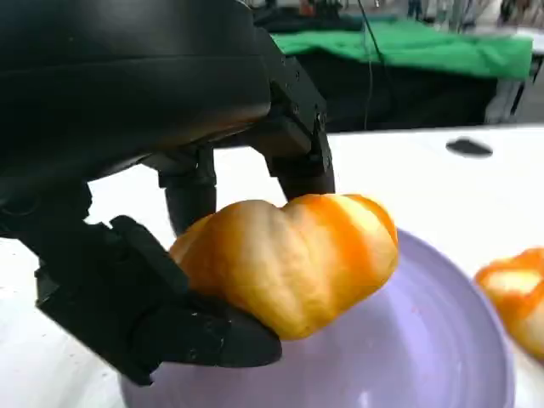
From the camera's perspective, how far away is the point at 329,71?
683 mm

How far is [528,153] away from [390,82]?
32.3 cm

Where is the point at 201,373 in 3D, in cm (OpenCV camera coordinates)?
(-4.0, 9.0, 17.6)

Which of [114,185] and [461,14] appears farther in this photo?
[461,14]

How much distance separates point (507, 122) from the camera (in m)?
0.723

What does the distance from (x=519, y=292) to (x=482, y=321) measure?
0.032m

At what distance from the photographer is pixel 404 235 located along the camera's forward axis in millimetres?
245

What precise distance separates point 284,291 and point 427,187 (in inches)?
12.25

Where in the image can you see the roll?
[293,259]

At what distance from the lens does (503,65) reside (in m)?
0.654

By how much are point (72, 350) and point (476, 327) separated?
228 mm

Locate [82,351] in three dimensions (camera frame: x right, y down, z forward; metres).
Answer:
(-0.112, 0.085, 0.191)

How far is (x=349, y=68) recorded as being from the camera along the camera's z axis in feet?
2.231

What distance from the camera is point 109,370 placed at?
181 millimetres

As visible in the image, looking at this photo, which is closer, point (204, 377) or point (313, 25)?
point (204, 377)

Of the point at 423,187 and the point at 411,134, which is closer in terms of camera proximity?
the point at 423,187

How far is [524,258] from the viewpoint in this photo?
0.213m

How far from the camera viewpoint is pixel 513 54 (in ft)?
2.120
